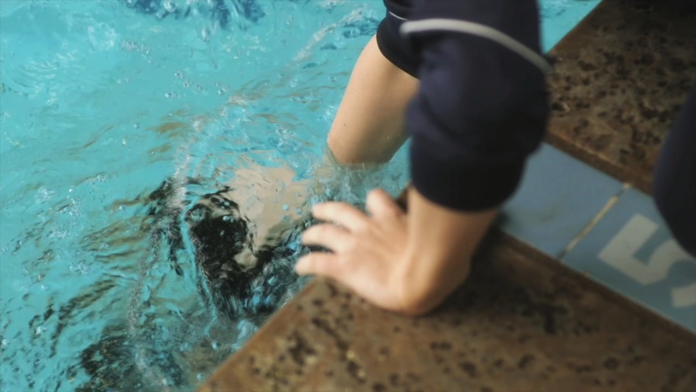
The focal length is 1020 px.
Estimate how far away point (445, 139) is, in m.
0.942
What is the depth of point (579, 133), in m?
1.272
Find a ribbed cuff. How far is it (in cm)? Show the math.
Pixel: (463, 179)
Opposite edges: (411, 171), (516, 189)
Span in the image = √((516 - 411)² + (189 - 171)²) = 107 px
Physical span ≈ 10.0 cm
Distance = focal length · physical span / span in the image = 1020 · 10.0 / 107 = 95.3 cm
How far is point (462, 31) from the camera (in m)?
0.980
